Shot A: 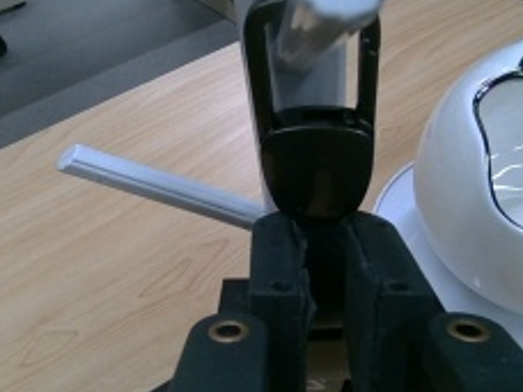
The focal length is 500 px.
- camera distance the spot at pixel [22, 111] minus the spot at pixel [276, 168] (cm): 139.6
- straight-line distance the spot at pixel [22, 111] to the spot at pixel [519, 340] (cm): 154.4
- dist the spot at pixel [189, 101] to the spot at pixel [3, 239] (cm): 17.2
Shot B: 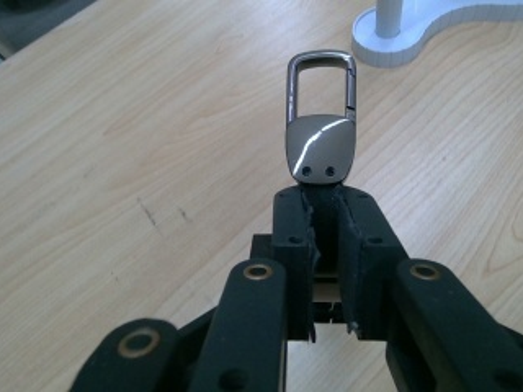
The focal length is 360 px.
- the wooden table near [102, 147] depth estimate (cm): 31.2
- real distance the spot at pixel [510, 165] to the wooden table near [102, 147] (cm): 31.5
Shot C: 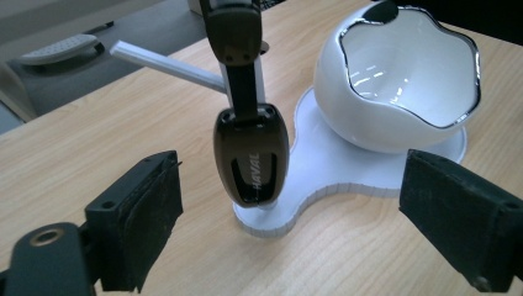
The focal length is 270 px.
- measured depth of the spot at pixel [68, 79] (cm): 149.5
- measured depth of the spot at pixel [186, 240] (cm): 22.7
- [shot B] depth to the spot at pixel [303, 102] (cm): 28.7
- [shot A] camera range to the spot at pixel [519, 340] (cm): 22.9
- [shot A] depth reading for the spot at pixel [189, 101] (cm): 40.6
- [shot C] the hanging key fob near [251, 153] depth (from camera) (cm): 13.8
